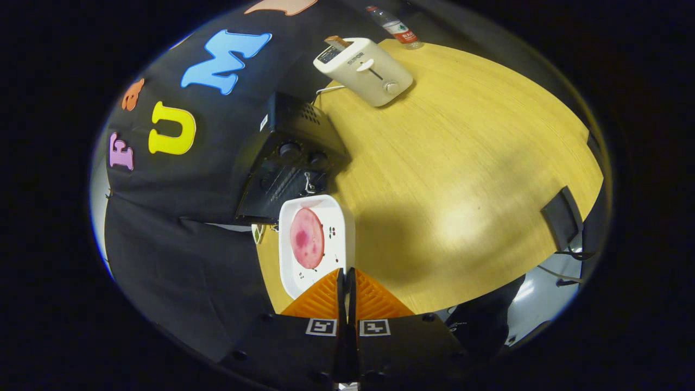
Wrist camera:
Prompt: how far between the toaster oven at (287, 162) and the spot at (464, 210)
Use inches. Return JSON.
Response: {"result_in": 12.4}

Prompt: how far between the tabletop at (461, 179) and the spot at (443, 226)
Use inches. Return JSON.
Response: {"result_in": 3.3}

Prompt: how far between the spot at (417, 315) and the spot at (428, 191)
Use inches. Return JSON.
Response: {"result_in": 8.8}

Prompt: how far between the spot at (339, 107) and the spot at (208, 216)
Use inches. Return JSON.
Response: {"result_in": 43.5}

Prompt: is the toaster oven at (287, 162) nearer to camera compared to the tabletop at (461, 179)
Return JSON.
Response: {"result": false}

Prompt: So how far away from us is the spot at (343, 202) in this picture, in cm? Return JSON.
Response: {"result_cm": 38.5}

